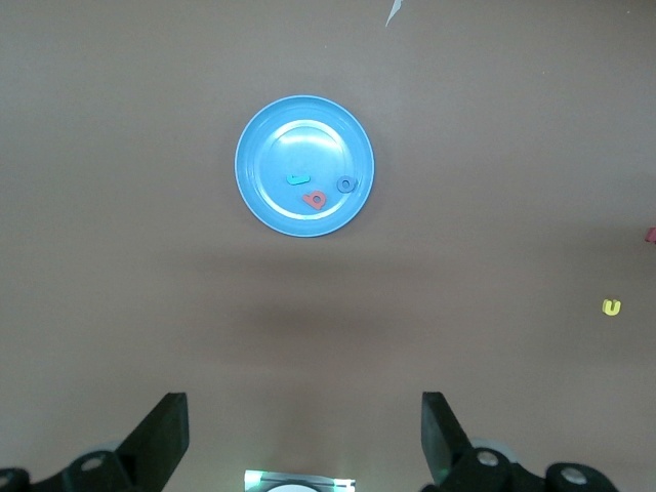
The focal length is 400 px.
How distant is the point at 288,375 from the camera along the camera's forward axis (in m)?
0.652

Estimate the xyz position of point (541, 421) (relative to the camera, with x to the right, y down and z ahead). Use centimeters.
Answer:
(36.0, 29.3, 67.3)

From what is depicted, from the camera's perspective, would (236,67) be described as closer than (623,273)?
Yes

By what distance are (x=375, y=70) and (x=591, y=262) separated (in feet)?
1.462

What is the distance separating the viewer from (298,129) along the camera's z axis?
568 millimetres

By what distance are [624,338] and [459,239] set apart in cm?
32.7

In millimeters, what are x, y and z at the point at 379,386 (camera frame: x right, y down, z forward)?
(80, 226, 657)

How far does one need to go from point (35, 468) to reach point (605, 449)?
994mm

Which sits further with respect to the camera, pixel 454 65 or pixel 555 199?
pixel 555 199

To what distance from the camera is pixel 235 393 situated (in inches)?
25.95

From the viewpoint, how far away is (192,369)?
2.133 ft

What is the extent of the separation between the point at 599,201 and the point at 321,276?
0.438 m

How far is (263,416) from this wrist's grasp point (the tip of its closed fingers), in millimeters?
559

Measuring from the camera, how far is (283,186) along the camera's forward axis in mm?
583

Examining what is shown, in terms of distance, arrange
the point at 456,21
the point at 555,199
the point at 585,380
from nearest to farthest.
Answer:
the point at 456,21 < the point at 555,199 < the point at 585,380

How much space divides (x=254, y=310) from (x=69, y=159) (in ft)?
1.162

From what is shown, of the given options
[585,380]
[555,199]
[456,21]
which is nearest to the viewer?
[456,21]

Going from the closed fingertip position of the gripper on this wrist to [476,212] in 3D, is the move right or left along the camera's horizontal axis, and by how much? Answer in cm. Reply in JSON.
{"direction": "right", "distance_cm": 23.0}

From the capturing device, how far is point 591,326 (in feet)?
2.095

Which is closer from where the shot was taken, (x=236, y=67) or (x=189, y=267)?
(x=236, y=67)

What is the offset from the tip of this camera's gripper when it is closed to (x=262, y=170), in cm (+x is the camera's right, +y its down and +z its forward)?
(-8.9, -17.8, 41.4)

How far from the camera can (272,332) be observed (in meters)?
0.636

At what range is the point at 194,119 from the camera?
571 mm

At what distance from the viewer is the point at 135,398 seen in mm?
661

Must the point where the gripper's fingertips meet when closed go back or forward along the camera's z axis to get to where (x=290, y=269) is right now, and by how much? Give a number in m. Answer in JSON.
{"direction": "forward", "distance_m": 0.452}

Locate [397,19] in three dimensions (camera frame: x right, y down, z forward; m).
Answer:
(0.091, -0.319, 0.545)

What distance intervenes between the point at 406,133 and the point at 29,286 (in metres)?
0.630
